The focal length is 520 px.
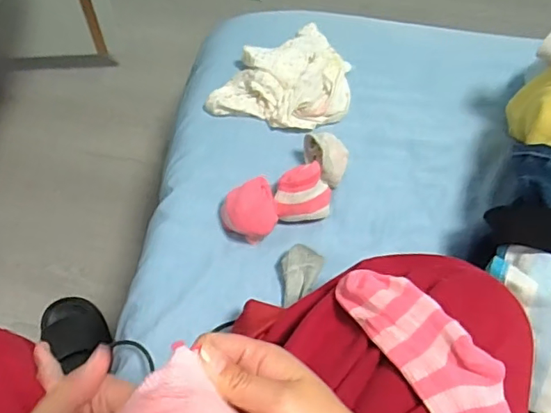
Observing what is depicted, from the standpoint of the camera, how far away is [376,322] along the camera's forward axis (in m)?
0.444

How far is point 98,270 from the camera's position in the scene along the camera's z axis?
106.2 centimetres

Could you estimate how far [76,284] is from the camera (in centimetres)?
104.5

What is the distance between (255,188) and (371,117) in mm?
216

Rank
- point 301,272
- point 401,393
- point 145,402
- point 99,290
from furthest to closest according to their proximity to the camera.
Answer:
1. point 99,290
2. point 301,272
3. point 401,393
4. point 145,402

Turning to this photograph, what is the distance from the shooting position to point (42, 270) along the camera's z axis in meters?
1.053

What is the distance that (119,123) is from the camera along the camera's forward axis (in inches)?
47.46

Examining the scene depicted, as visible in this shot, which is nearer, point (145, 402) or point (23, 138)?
point (145, 402)

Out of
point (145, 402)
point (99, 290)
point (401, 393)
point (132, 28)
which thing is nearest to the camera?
point (145, 402)

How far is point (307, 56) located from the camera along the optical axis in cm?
73.0

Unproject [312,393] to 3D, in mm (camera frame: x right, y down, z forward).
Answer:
(20, 102, 286)

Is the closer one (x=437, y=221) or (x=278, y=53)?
(x=437, y=221)

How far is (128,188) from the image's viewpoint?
1127 millimetres

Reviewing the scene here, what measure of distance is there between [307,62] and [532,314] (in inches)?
16.63

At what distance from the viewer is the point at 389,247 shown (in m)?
0.627

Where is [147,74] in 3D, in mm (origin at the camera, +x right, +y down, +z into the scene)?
(-318, -330, 1290)

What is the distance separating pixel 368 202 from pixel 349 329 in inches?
9.27

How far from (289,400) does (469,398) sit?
187mm

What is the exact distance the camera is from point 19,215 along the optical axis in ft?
3.610

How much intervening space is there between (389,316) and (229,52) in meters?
0.490

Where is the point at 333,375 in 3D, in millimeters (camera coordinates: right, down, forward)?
(50, 145, 452)

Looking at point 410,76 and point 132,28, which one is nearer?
point 410,76

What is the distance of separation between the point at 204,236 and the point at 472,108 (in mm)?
409
